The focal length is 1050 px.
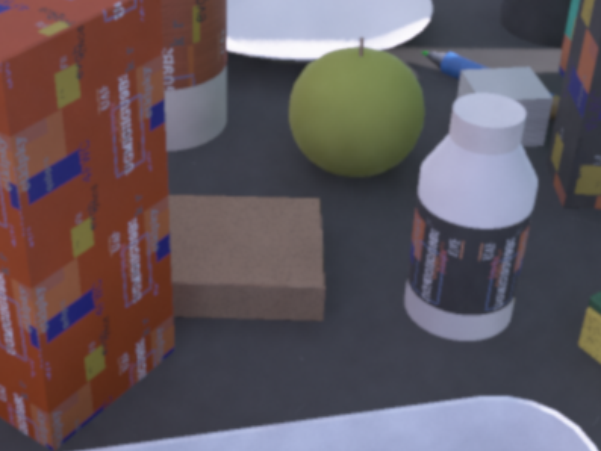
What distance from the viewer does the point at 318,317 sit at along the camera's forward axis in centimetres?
49.2

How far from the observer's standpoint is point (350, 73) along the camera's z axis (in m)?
0.558

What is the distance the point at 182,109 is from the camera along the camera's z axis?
60.1 centimetres

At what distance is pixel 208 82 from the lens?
23.71 inches

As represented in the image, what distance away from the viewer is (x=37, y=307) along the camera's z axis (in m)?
0.377

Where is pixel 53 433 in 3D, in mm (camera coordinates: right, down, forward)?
(-99, 84, 414)

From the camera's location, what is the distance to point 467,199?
17.54 inches

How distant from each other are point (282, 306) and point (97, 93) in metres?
0.164

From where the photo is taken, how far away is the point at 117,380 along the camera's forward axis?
0.440 metres

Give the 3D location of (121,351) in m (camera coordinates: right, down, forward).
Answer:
(-0.075, 0.053, 0.435)

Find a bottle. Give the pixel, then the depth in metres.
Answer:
[471, 221], 0.450 metres

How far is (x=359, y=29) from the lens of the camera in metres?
0.751
